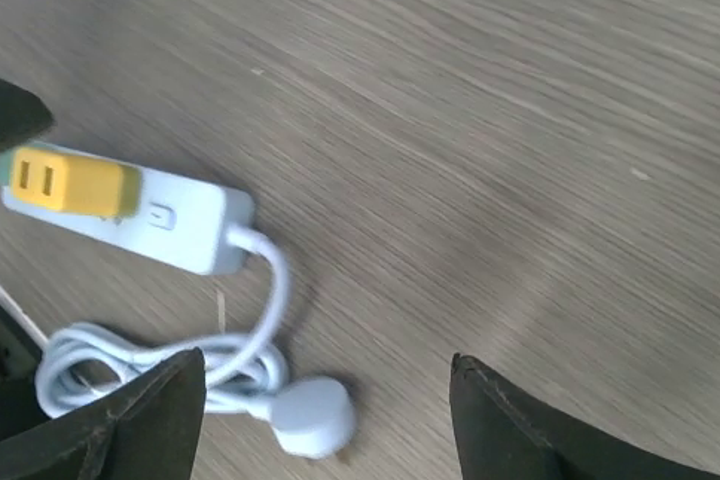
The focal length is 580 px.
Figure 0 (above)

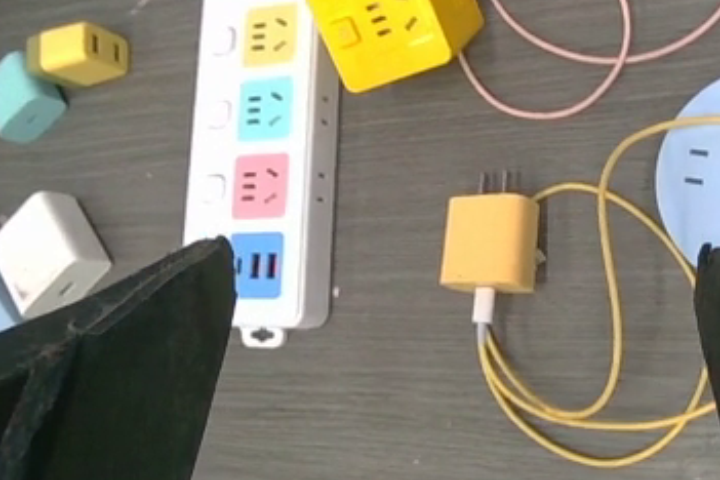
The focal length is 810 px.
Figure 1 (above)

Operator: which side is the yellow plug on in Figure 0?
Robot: left
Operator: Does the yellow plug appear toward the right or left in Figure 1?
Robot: right
